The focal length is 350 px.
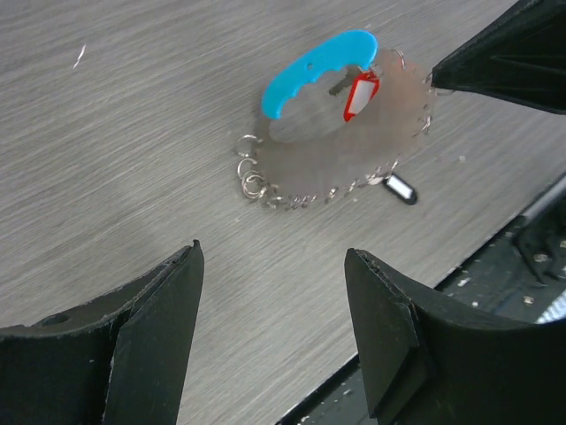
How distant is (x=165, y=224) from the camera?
30.7cm

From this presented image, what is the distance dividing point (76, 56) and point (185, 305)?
0.29 metres

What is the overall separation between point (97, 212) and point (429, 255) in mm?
334

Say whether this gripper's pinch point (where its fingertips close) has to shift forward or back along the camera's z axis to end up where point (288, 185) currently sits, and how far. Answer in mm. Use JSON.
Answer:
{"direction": "forward", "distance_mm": 168}

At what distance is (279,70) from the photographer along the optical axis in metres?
0.36

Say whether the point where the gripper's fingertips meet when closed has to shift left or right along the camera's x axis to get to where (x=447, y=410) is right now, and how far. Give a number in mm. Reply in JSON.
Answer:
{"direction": "right", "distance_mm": 36}

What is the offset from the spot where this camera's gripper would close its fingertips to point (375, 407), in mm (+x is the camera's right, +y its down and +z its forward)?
(32, 42, -42)

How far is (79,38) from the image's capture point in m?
0.31

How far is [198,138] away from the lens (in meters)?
0.33

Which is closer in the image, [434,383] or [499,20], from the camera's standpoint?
[434,383]

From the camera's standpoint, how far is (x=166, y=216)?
0.31 m

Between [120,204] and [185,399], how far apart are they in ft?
0.57

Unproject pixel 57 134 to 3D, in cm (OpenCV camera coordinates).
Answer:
(-19.3, -6.8, 29.2)

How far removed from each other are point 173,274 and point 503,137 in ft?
1.56

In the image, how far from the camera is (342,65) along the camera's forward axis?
10.61 inches

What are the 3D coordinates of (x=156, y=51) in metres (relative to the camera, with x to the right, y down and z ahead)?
(-0.122, -0.155, 0.328)

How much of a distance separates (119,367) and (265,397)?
273 mm

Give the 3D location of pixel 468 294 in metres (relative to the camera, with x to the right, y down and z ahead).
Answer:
(0.208, 0.090, 0.388)

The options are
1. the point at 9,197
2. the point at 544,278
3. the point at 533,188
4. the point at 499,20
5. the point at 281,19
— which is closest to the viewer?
the point at 499,20

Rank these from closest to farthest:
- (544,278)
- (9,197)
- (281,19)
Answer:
(9,197) < (281,19) < (544,278)

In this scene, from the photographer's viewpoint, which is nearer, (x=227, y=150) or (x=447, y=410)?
(x=447, y=410)

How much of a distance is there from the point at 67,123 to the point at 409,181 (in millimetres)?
343

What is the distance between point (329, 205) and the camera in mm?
355

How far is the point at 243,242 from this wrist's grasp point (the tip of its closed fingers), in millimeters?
178

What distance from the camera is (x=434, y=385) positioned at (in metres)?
0.07

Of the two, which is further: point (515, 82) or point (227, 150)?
point (227, 150)

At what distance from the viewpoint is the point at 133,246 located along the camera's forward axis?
11.66 inches
